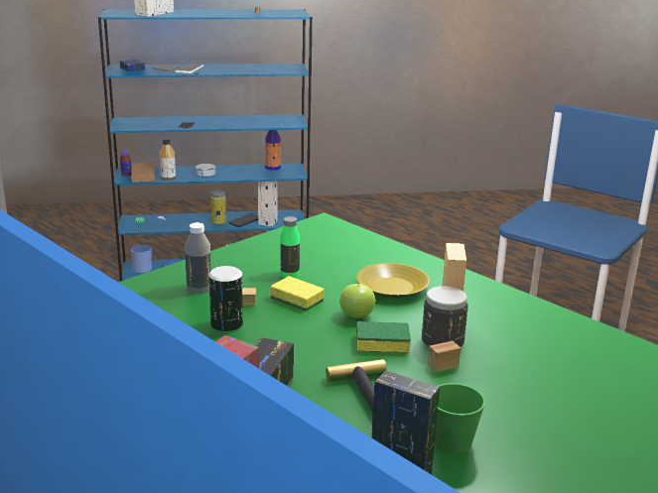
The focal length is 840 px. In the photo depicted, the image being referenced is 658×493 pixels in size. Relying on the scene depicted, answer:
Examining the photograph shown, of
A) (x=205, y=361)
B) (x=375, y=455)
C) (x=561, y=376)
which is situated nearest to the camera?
(x=375, y=455)

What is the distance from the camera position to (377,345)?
163.8 cm

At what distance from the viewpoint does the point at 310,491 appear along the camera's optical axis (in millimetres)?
601

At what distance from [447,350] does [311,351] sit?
0.26 meters

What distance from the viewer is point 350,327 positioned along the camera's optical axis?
1.73 metres

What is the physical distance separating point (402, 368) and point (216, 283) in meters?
0.40

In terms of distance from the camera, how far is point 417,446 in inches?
48.80

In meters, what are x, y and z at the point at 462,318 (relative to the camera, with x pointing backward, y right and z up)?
(-1.632, 0.260, -0.141)

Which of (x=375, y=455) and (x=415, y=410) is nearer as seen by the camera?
(x=375, y=455)

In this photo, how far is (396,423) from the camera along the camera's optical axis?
1243mm

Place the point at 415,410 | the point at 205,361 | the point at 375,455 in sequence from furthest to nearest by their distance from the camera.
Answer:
the point at 415,410 → the point at 205,361 → the point at 375,455

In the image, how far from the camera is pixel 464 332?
166.1 centimetres

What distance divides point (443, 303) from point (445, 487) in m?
1.10

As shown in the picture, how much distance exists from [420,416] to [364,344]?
0.43 m

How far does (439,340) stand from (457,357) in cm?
6.2

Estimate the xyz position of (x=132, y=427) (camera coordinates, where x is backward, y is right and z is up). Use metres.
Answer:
(-0.785, -0.185, -0.170)

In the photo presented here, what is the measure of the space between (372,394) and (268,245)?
28.59 inches

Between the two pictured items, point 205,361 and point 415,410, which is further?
point 415,410

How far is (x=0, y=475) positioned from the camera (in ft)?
3.69

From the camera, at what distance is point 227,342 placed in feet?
4.40

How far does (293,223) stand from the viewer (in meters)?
1.89

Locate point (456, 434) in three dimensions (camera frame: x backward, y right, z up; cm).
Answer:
(-133.6, 20.2, -30.0)

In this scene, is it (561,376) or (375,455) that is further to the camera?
(561,376)
